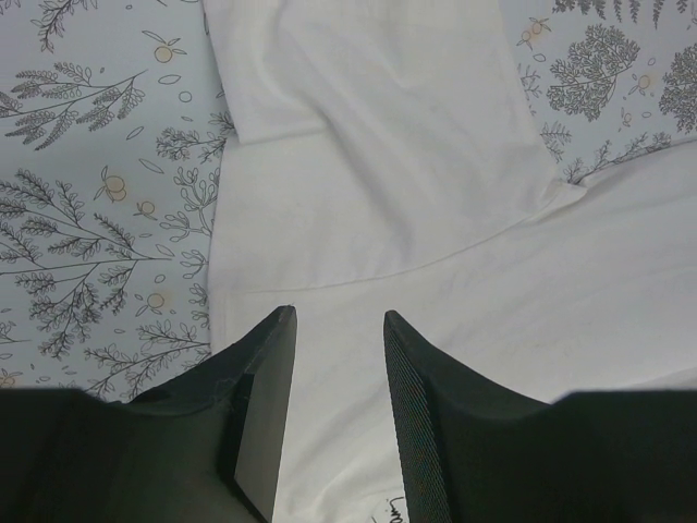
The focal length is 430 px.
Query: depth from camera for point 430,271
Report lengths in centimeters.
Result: ~29.0 centimeters
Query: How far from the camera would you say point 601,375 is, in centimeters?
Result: ~35.3 centimeters
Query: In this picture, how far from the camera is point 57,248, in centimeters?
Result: ~23.1 centimeters
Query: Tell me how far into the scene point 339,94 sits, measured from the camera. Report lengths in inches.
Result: ~9.7 inches
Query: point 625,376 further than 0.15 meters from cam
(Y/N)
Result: Y
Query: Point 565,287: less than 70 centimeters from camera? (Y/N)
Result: Y
